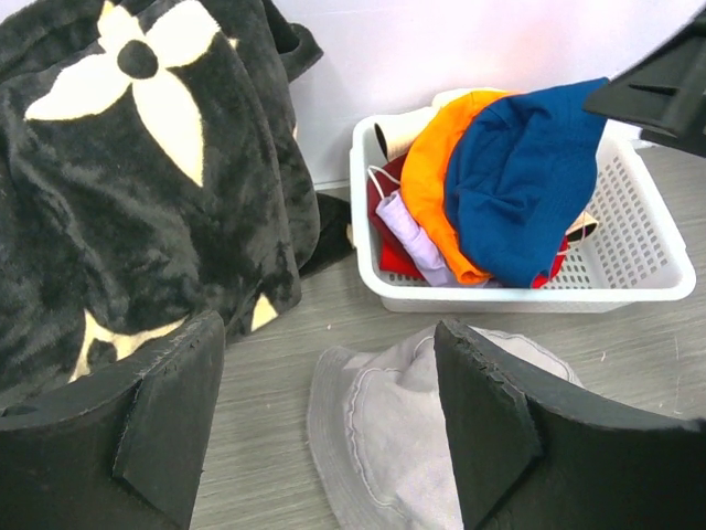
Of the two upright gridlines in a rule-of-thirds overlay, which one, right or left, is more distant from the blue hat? left
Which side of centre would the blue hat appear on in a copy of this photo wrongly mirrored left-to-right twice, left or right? right
